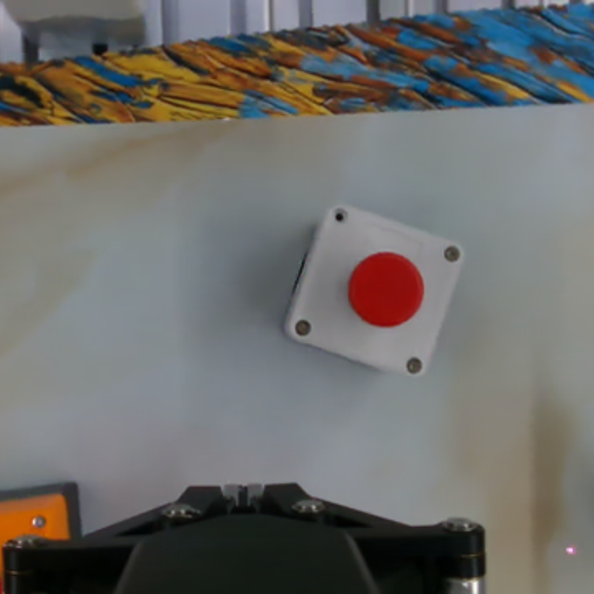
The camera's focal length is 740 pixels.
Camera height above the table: 0.435m.
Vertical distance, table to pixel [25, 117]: 0.000m.
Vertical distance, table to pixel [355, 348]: 0.069m.
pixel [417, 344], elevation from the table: 0.069m.
